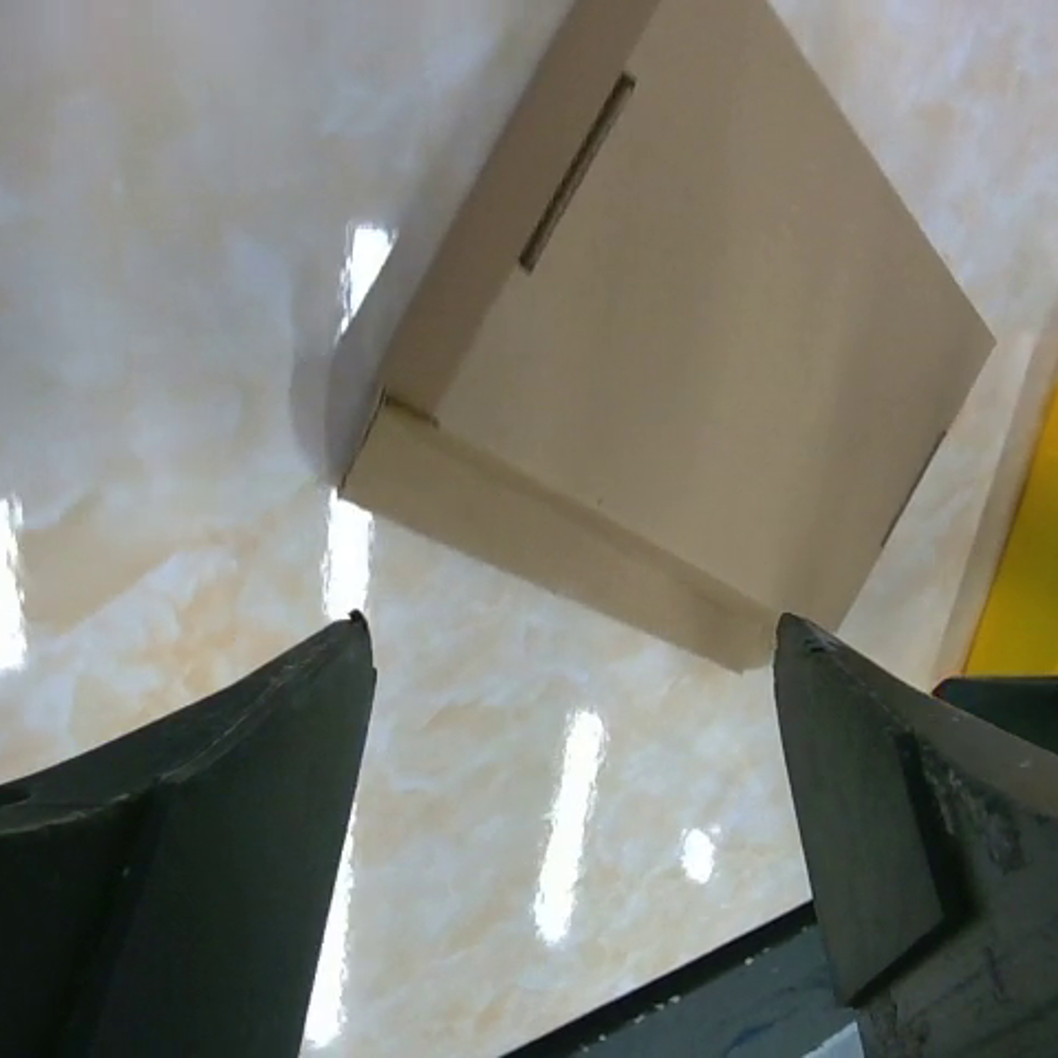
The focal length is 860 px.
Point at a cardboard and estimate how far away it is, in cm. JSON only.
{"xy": [688, 353], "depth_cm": 23.2}
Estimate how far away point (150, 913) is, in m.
0.073
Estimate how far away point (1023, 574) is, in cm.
44.8
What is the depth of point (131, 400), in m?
0.189
